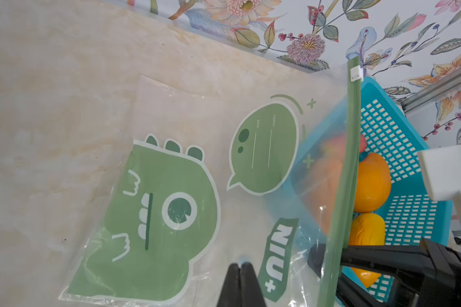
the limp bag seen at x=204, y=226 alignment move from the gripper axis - left: 0.048 m / down: 0.136 m
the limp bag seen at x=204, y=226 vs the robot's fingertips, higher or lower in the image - higher
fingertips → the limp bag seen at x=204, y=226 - 0.217 m
